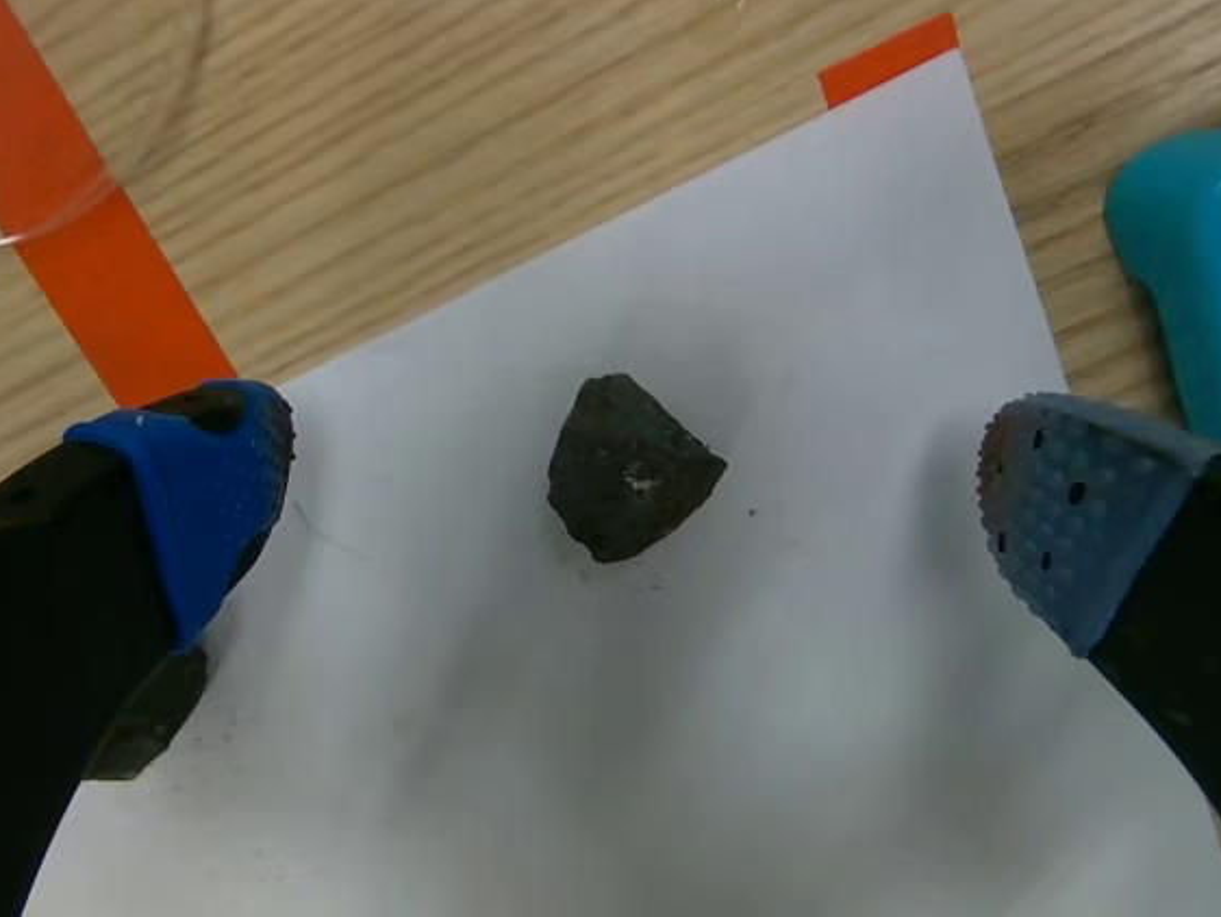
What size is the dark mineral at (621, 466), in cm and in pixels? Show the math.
Real span ≈ 2.2 cm
Endpoints: (566, 528), (669, 414)
Span in pixels = √((669 − 566)² + (528 − 414)²) = 154 px
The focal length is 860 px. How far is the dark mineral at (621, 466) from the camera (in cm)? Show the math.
Depth = focal length × real span / span in pixels = 860 × 2.2 / 154 = 12.3 cm
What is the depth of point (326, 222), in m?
0.125
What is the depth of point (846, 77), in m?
0.118
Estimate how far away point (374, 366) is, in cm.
13.1
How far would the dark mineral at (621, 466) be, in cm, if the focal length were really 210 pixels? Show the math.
Depth = focal length × real span / span in pixels = 210 × 2.2 / 154 = 3.0 cm
